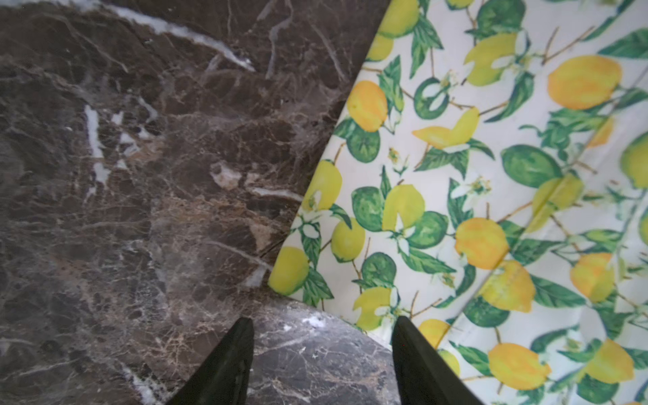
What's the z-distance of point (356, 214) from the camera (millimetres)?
119 mm
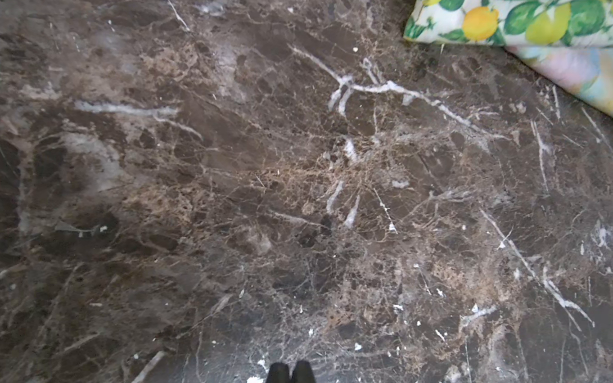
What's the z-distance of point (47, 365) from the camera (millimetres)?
116 mm
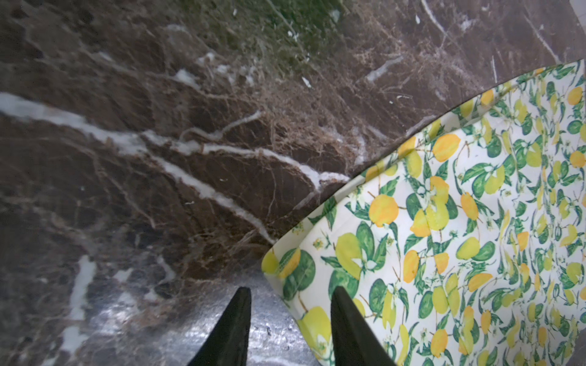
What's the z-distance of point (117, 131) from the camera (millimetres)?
94 mm
